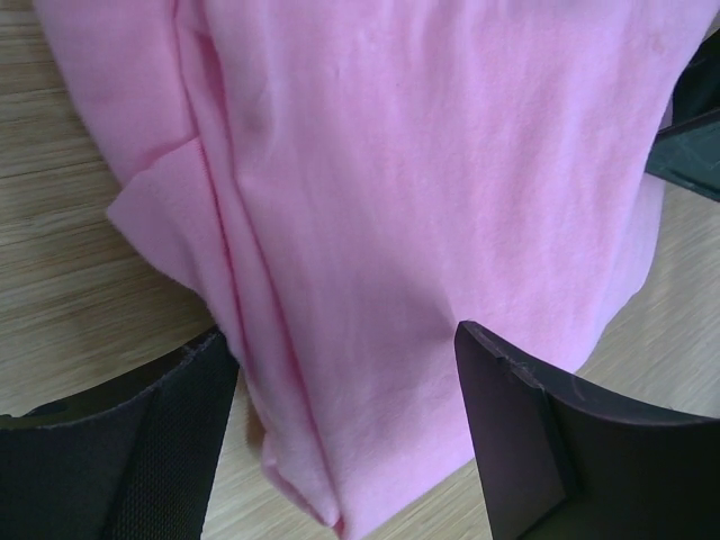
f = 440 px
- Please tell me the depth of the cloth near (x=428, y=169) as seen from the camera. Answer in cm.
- ~14 centimeters
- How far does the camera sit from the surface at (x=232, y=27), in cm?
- ~10 centimeters
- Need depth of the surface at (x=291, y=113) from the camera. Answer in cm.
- ~11 centimeters
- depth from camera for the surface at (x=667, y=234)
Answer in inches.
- ~13 inches
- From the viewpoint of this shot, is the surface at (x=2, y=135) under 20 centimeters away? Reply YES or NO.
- YES
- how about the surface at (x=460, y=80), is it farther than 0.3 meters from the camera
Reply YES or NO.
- NO
